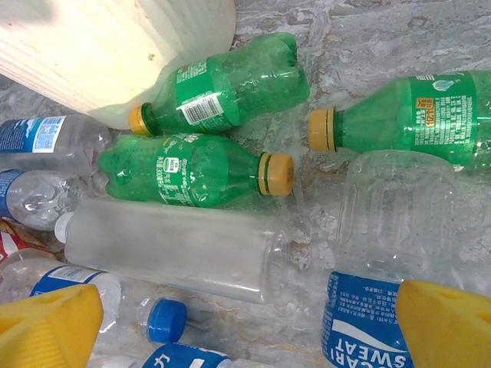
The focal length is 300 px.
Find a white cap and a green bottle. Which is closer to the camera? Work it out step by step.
White cap: pixel (62, 222), depth ≈ 26.1 cm
Green bottle: pixel (215, 93), depth ≈ 22.9 cm
Compare the depths: 22.9 < 26.1
Closer to the camera: green bottle
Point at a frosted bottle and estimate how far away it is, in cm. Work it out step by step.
Position in the image: (219, 252)
Edge pixels: (165, 283), (179, 206)
Size in the image = √((179 - 165)² + (283 - 206)²) = 78 px
Real size ≈ 5.3 cm
Depth = focal length × real size / size in the image = 300 × 5.3 / 78 = 20.4 cm
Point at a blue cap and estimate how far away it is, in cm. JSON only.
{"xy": [167, 317], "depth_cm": 21.6}
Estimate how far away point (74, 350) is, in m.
0.081
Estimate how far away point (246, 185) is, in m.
0.213
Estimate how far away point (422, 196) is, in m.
0.156
